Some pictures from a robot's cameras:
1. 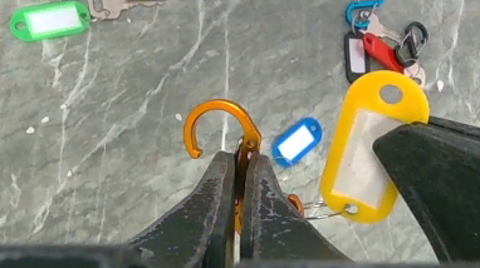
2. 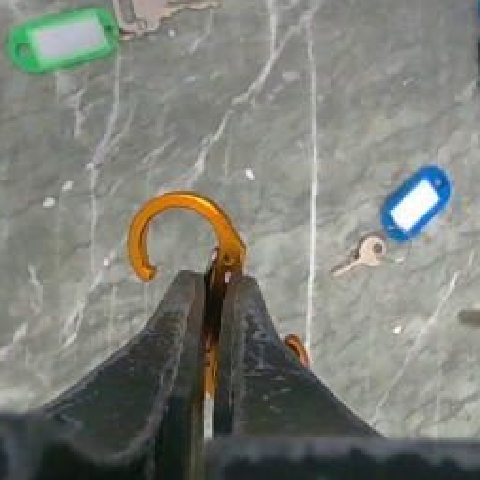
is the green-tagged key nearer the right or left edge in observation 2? left
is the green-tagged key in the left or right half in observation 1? left
